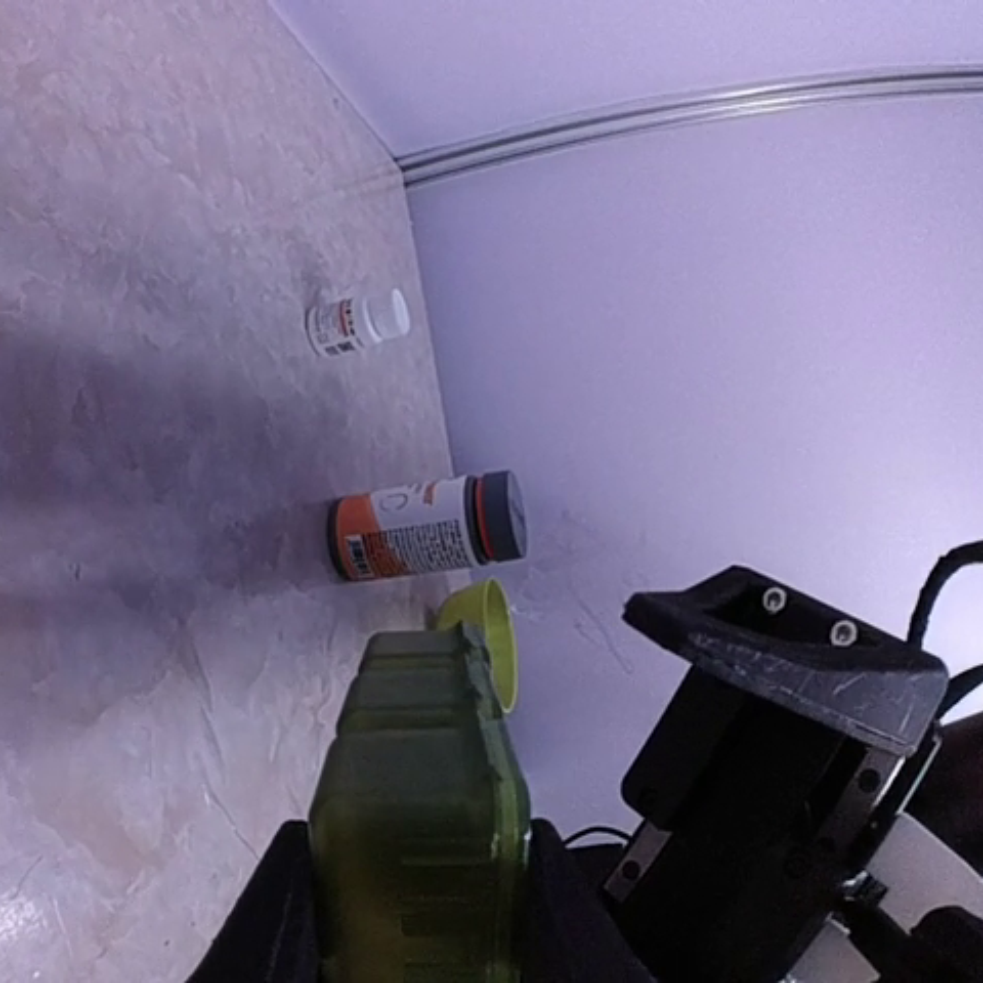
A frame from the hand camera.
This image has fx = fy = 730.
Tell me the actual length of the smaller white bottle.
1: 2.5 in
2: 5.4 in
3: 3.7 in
1
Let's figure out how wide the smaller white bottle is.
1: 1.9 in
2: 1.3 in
2
